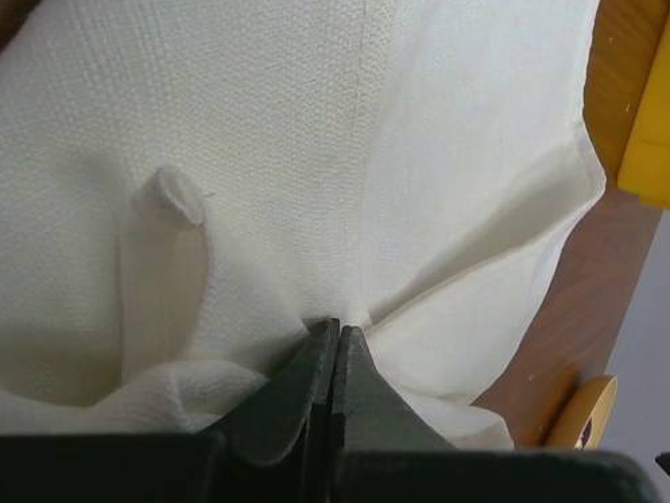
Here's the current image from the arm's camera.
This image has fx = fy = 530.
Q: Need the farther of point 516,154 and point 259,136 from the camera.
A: point 516,154
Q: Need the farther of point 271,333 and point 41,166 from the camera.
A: point 271,333
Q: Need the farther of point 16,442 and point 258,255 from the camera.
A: point 258,255
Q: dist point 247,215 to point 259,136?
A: 1.7 centimetres
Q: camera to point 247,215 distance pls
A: 11.7 centimetres
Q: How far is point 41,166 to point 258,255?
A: 4.7 centimetres
